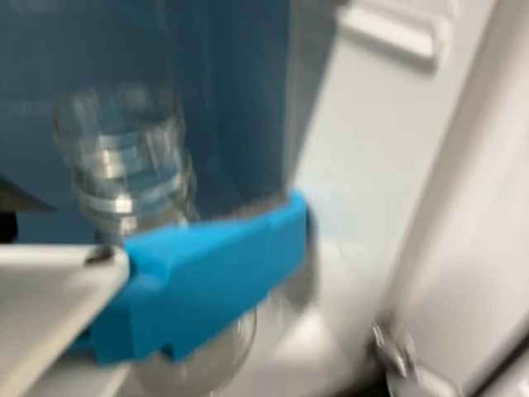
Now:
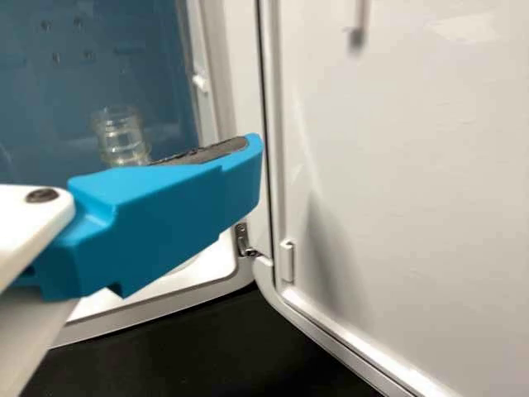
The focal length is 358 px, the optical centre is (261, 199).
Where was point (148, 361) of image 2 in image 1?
out of view
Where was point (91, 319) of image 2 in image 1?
out of view
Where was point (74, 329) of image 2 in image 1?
out of view
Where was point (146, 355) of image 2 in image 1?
out of view
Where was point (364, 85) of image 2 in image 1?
out of view
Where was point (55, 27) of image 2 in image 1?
out of view
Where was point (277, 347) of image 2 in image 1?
out of view
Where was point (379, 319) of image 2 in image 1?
out of view
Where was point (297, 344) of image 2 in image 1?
out of view
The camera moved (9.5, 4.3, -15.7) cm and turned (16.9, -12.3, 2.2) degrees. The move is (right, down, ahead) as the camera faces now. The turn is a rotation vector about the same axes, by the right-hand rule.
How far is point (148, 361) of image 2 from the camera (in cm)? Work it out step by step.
Same point in image 1: out of view, so can't triangulate
Estimated depth ≈ 28.0 cm
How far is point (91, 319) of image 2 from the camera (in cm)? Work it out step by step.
Same point in image 1: out of view, so can't triangulate
Estimated depth ≈ 28.5 cm
